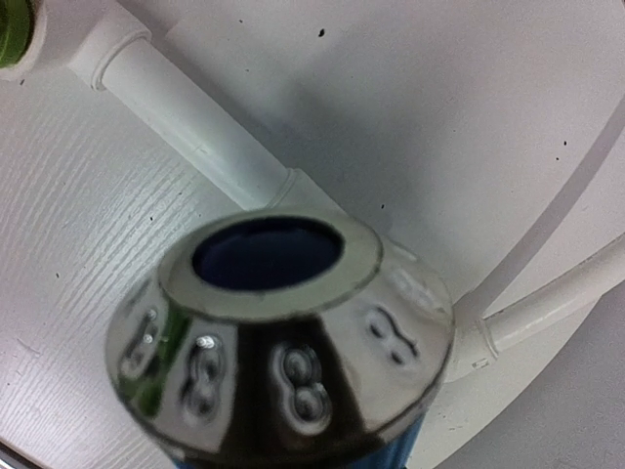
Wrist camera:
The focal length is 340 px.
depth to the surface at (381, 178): 17.0 cm
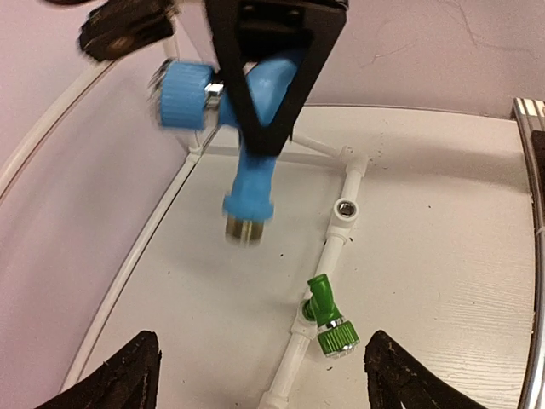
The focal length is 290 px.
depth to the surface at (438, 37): 41.1 cm
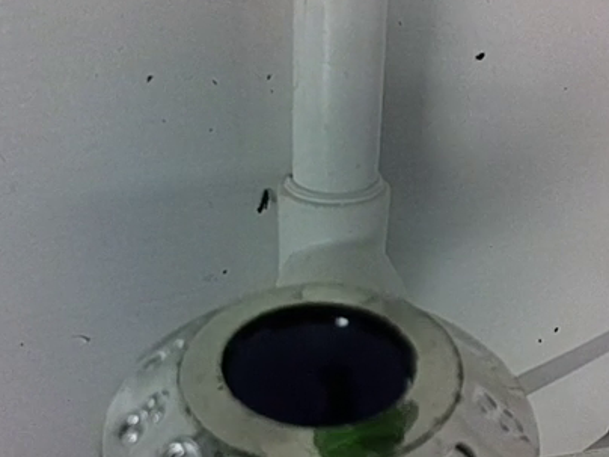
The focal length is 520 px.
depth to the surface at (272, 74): 15.0 cm
